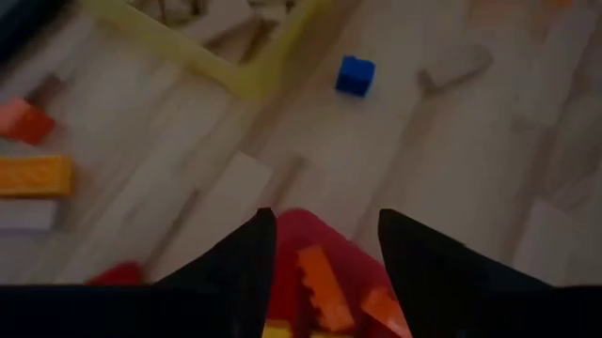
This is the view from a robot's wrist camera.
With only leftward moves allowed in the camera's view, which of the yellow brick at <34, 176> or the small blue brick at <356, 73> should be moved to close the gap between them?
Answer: the small blue brick
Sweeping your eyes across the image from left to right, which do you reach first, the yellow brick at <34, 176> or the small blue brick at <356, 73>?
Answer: the yellow brick
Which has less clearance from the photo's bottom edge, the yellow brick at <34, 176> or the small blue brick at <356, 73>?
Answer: the yellow brick
